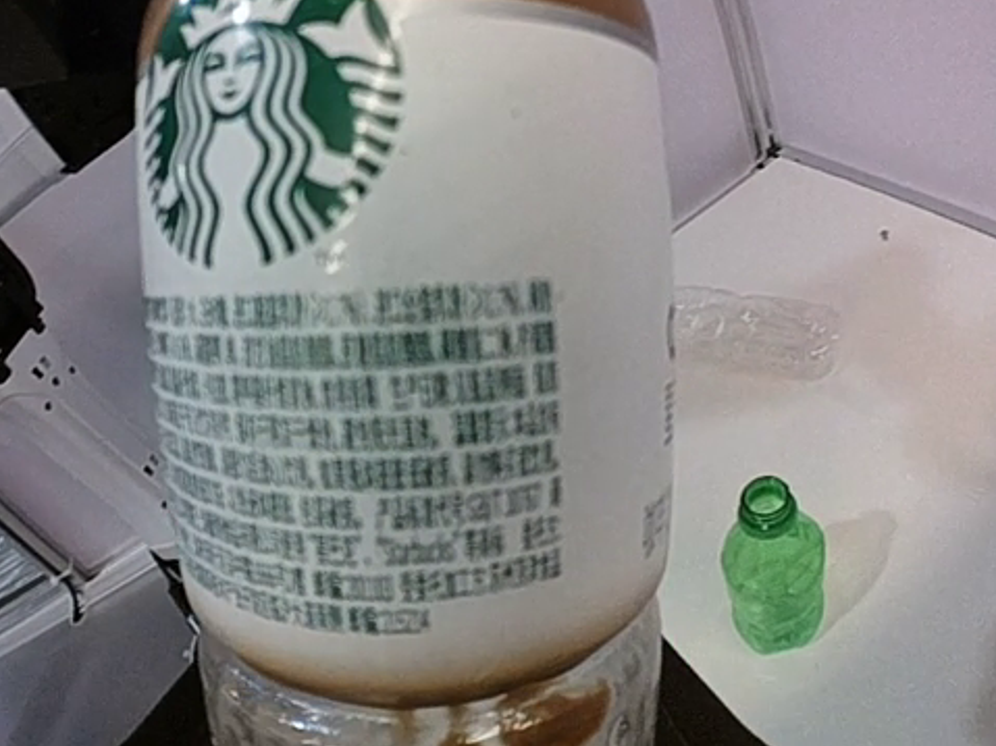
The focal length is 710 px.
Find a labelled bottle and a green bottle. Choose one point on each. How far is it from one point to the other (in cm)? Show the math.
Labelled bottle: pixel (404, 196), depth ≈ 4.6 cm
Green bottle: pixel (772, 560), depth ≈ 32.0 cm
Difference in the image plane ≈ 23.7 cm
Depth difference = 32.0 - 4.6 = 27.4 cm
Total distance = sqrt(difference in the image plane^2 + depth difference^2) = sqrt(23.7^2 + 27.4^2) = 36.2 cm
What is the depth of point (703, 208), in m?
0.84
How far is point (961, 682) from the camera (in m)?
0.29
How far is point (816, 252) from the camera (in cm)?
64.9
